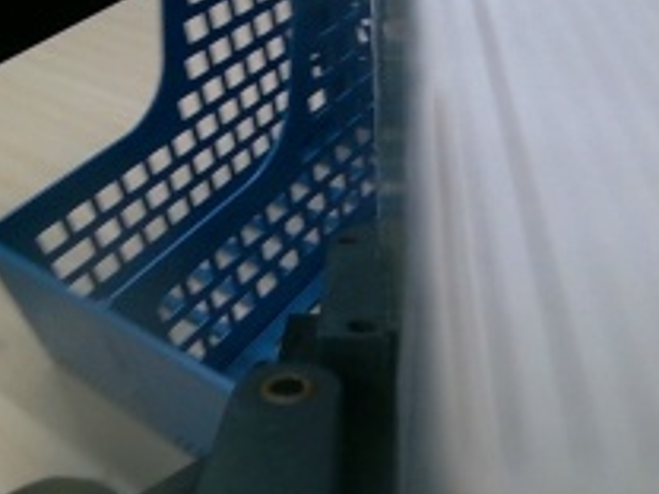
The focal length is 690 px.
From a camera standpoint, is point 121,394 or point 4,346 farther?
point 4,346

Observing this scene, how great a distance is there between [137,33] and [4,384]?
0.398 meters

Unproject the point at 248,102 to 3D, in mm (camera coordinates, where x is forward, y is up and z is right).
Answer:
(418, 87, -48)

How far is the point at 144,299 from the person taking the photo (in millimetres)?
288

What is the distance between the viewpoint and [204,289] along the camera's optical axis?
31.0 centimetres

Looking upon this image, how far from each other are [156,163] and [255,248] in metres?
0.125

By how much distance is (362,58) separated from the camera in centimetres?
34.2

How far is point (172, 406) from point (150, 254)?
4.98 inches

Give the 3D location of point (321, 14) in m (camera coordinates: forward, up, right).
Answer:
(0.305, 0.104, -0.003)

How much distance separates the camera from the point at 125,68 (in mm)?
607

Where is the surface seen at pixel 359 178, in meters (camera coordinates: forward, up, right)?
(0.382, 0.038, 0.017)

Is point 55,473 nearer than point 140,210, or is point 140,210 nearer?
point 55,473

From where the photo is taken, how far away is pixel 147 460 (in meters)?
0.315

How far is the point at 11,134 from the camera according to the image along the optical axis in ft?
1.793

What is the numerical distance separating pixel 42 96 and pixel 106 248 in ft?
0.936

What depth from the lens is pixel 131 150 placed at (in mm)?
356

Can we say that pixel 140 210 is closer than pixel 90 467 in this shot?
No

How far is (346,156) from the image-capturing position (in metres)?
0.365

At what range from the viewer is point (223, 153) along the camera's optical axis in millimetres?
421

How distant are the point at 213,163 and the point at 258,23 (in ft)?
0.278

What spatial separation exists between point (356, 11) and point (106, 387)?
0.691 feet
